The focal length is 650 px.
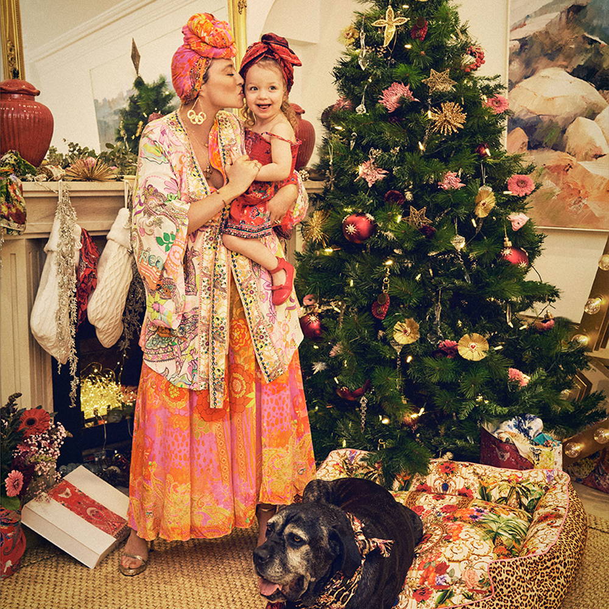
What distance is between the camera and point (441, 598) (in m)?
1.76

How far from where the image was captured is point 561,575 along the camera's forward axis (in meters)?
1.92

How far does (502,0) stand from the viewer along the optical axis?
336 cm

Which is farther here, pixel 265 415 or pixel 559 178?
pixel 559 178

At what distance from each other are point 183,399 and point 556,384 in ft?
5.15

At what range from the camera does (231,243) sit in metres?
2.08

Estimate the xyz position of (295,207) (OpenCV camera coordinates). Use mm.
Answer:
(-33, -336, 2250)

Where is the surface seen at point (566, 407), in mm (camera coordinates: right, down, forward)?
(1067, 419, 2654)

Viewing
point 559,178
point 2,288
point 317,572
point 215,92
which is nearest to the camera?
point 317,572

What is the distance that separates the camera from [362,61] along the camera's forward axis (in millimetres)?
2490

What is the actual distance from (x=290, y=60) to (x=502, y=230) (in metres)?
1.04

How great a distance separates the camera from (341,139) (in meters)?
2.59

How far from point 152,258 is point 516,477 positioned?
1.46 meters

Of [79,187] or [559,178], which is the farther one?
[559,178]

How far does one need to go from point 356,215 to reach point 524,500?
1183 mm

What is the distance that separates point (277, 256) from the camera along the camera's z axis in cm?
220

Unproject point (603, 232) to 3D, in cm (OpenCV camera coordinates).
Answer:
(143, -34, 312)

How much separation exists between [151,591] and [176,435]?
0.54 metres

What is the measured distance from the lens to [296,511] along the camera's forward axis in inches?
62.0

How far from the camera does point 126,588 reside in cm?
217

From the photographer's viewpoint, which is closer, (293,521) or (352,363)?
(293,521)

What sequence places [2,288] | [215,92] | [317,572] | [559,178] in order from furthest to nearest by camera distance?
[559,178], [2,288], [215,92], [317,572]

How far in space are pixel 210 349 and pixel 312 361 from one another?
30.6 inches
